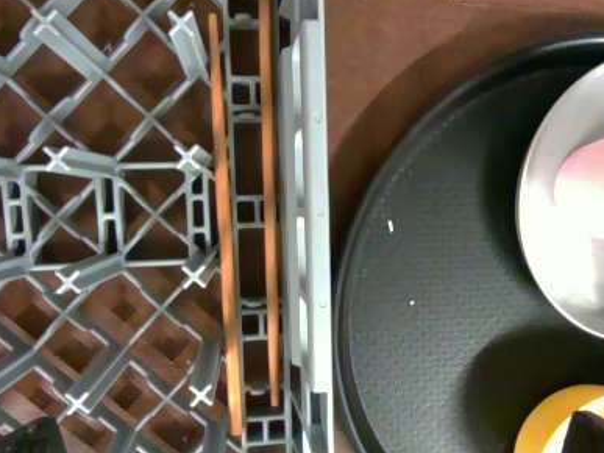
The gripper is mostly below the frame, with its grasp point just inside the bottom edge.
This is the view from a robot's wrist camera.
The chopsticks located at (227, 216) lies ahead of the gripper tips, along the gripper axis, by 20 cm.
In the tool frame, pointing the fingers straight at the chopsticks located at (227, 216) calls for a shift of 5 cm left and 3 cm down.
